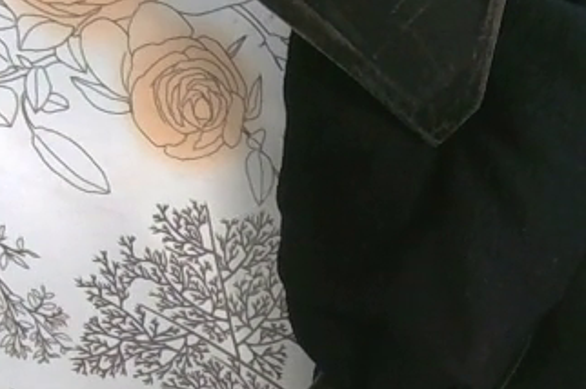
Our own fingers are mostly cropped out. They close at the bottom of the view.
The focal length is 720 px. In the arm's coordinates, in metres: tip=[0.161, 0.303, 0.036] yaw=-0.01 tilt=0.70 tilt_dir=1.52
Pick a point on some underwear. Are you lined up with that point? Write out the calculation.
Underwear: at (579, 233)
Where the gripper would land if lowered vertically: (392, 387)
Offset right in the image ≈ 0.035 m
Offset up in the image ≈ 0.033 m
Image right, in the arm's axes = (cos(yaw), sin(yaw)) = (cos(-0.01), sin(-0.01)) = (1.000, -0.010)
Image up, in the arm's axes = (-sin(yaw), cos(yaw)) = (0.010, 1.000)
Move = offset right · image right + offset up · image up = 0.035 · (1.000, -0.010) + 0.033 · (0.010, 1.000) = (0.035, 0.033) m
Target = tip + move = (0.161, 0.303) + (0.035, 0.033) = (0.196, 0.336) m
Length of the move = √(0.035² + 0.033²) = 0.048 m
Lined up (within 0.02 m)? 0.048 ≥ 0.02, so no
